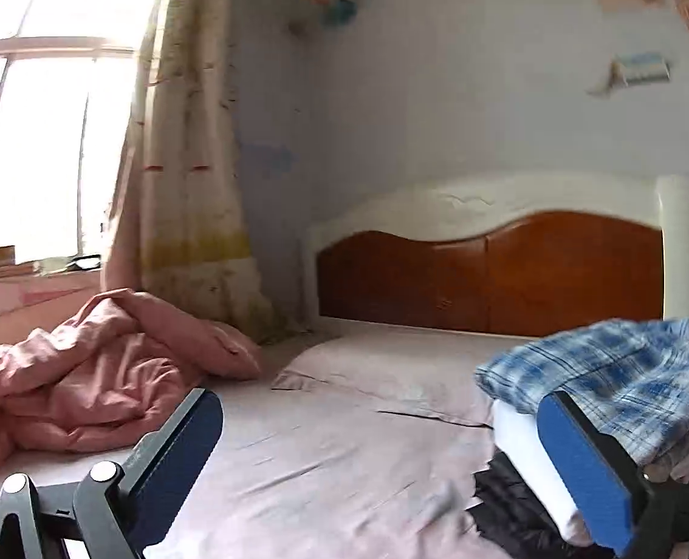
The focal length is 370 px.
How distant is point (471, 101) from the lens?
1032 millimetres

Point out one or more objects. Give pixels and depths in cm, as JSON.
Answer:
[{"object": "bed", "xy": [318, 486], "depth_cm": 49.7}, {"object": "plaid shirt", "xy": [616, 371], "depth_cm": 26.6}]

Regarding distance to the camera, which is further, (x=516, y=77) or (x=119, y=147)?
(x=119, y=147)

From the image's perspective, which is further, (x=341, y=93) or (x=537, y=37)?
(x=341, y=93)

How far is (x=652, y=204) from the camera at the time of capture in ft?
2.108

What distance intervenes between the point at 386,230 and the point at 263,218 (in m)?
0.563

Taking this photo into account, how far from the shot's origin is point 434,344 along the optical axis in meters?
0.883

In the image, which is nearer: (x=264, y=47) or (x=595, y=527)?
(x=595, y=527)

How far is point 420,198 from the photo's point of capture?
119.0 centimetres

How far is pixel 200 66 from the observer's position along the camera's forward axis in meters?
1.158

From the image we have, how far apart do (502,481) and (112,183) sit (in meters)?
1.338

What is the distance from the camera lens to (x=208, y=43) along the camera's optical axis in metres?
1.143

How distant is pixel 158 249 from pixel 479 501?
116.5cm

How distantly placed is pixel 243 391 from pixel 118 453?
1.318ft

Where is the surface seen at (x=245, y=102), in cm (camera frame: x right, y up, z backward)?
(-45.1, 78.2, -149.4)

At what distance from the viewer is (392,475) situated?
508 millimetres

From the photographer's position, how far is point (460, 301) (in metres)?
1.076

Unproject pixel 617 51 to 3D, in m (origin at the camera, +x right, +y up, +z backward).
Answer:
(0.712, 0.624, -0.659)
